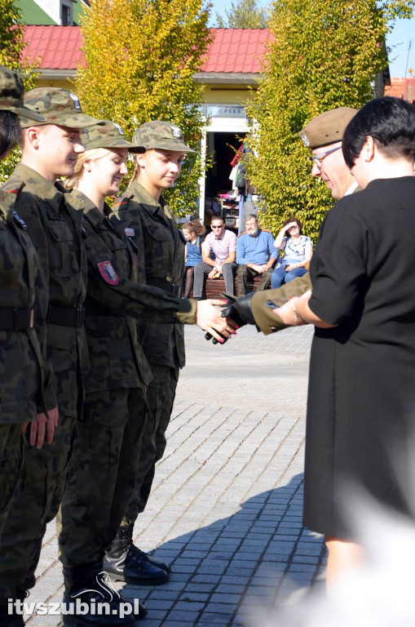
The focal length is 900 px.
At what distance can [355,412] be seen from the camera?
3.06 meters

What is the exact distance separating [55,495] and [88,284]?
3.00 feet

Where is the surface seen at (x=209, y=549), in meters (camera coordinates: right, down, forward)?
(0.01, 1.27, 4.85)

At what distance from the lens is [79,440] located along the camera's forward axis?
3.93m

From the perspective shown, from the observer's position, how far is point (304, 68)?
18641 millimetres

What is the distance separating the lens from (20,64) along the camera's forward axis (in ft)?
63.4

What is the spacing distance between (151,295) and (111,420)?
1.89 feet

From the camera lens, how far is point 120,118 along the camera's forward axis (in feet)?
62.1

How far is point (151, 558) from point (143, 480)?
391 mm

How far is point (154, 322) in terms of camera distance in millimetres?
3996

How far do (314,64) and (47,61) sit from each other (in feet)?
29.9

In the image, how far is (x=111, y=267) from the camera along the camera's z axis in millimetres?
3873

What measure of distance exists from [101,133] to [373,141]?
5.17ft

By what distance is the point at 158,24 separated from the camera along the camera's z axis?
19062mm

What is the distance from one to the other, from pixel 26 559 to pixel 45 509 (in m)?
0.20

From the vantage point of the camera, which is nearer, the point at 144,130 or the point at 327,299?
the point at 327,299

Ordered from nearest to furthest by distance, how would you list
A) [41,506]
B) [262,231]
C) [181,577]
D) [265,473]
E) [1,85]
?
[1,85]
[41,506]
[181,577]
[265,473]
[262,231]

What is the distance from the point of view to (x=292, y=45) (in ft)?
61.7

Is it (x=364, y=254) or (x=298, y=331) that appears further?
(x=298, y=331)

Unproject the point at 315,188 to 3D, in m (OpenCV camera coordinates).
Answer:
(2.27, -2.62, 18.75)

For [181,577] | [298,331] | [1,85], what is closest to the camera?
[1,85]

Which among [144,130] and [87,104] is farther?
[87,104]

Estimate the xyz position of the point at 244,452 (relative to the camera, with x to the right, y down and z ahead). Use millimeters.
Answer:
(280, 1059, 6824)
